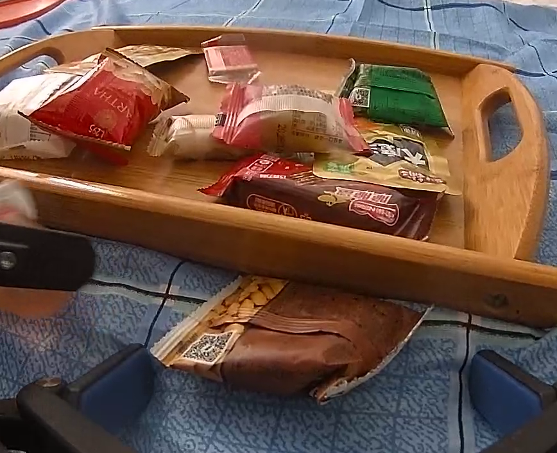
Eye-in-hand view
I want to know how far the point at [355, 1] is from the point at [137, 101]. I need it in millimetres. 409 millimetres
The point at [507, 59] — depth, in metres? 0.402 metres
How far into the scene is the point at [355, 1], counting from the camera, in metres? 0.541 metres
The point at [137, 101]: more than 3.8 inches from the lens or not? yes
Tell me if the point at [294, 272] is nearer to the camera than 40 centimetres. yes
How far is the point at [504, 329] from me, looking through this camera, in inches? 5.8 inches
